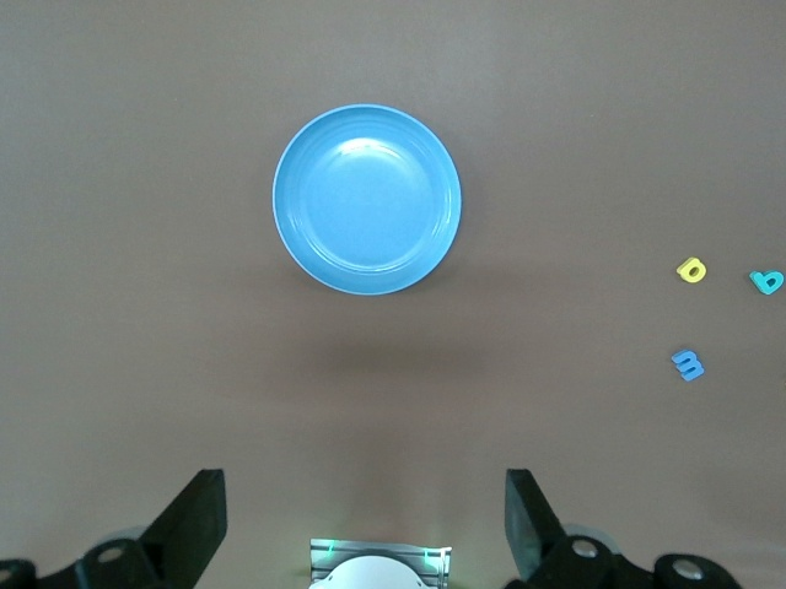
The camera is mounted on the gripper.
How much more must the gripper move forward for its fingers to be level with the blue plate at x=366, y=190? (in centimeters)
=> It's 36.1 cm.
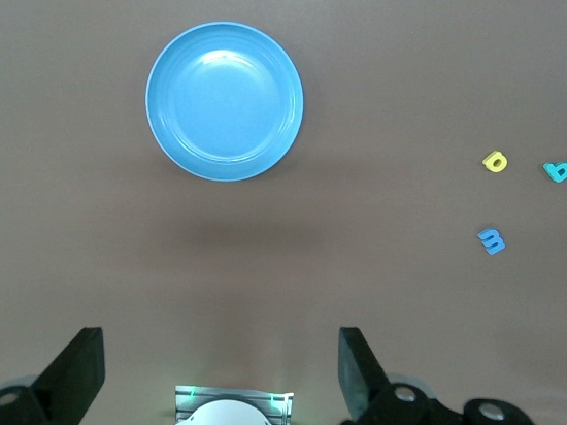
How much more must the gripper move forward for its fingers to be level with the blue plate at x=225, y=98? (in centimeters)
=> It's 36.5 cm.
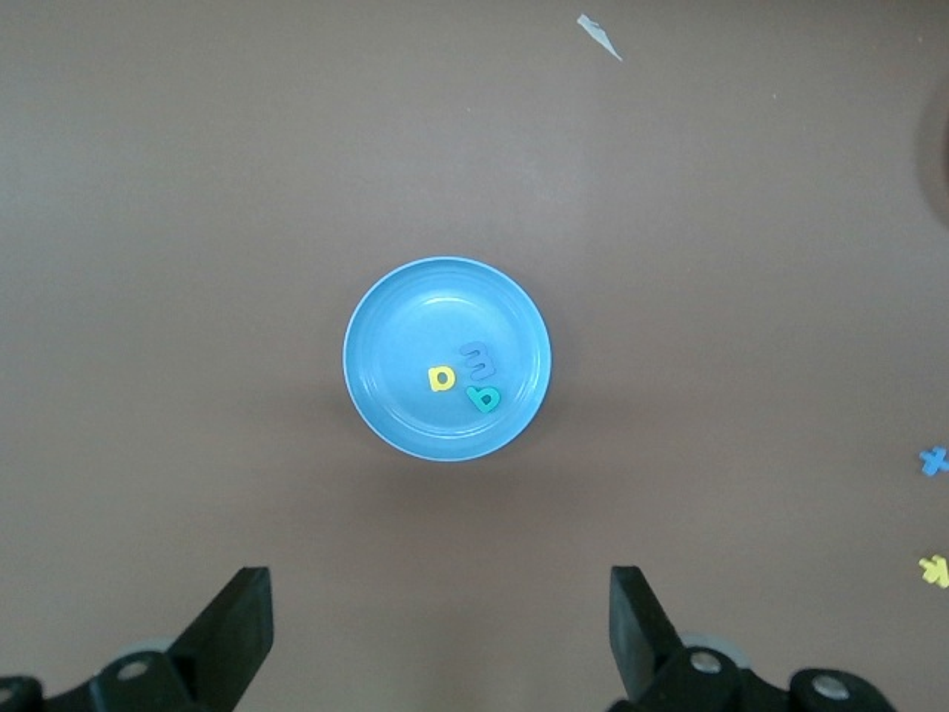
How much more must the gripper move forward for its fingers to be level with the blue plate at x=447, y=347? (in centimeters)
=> It's 40.4 cm.
